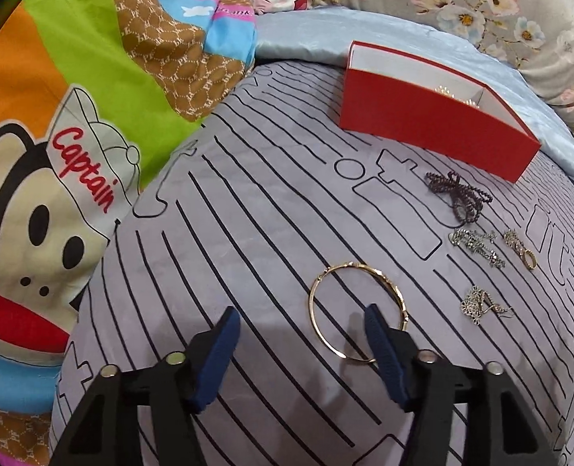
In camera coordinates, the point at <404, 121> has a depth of 7.8 inches.
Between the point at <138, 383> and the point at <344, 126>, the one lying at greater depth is the point at <344, 126>.
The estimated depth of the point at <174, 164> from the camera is 7.3 inches.
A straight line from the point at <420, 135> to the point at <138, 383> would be 10.7 inches long.
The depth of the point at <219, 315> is 5.0 inches.
